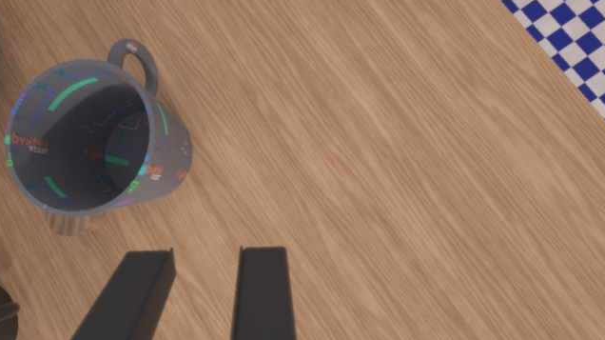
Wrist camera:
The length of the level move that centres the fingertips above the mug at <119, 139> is 5 inches.
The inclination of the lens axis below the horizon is 86 degrees.
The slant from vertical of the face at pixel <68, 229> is 90 degrees.
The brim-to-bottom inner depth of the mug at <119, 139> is 3 inches.
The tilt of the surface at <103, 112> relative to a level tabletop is 85 degrees.
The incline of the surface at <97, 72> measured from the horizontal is 85 degrees.
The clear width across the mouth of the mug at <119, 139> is 4 inches.
